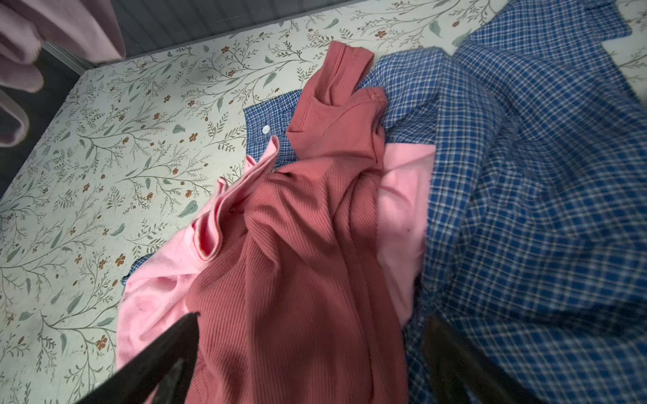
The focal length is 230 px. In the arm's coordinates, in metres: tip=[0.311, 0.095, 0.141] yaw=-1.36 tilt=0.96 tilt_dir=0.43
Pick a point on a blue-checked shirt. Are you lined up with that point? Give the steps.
Blue-checked shirt: at (529, 111)
Going straight down, the gripper lands at: (323, 324)
Offset right in the picture ≈ 0.171 m
Offset up in the picture ≈ 0.150 m
Picture right, in the arm's axes = (cos(yaw), sin(yaw)) = (cos(-1.36), sin(-1.36)) = (0.209, -0.978)
Picture up, in the arm's axes = (-sin(yaw), cos(yaw)) = (0.978, 0.209)
Move = offset right · picture right + offset up · picture up = 0.171 · (0.209, -0.978) + 0.150 · (0.978, 0.209) = (0.182, -0.136) m
Target = tip + move = (0.311, 0.095) + (0.182, -0.136) = (0.493, -0.041) m
Distance to move = √(0.182² + (-0.136)²) = 0.227 m
Lined up (within 0.02 m)? 0.227 ≥ 0.02, so no
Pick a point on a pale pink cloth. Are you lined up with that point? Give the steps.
Pale pink cloth: at (153, 306)
Going straight down, the gripper lands at: (323, 324)
Offset right in the picture ≈ -0.164 m
Offset up in the picture ≈ 0.012 m
Picture right, in the arm's axes = (cos(yaw), sin(yaw)) = (cos(-1.36), sin(-1.36)) = (0.209, -0.978)
Picture up, in the arm's axes = (-sin(yaw), cos(yaw)) = (0.978, 0.209)
Move = offset right · picture right + offset up · picture up = -0.164 · (0.209, -0.978) + 0.012 · (0.978, 0.209) = (-0.023, 0.163) m
Target = tip + move = (0.311, 0.095) + (-0.023, 0.163) = (0.288, 0.258) m
Distance to move = √((-0.023)² + 0.163²) = 0.165 m
Lined up (within 0.02 m)? 0.165 ≥ 0.02, so no
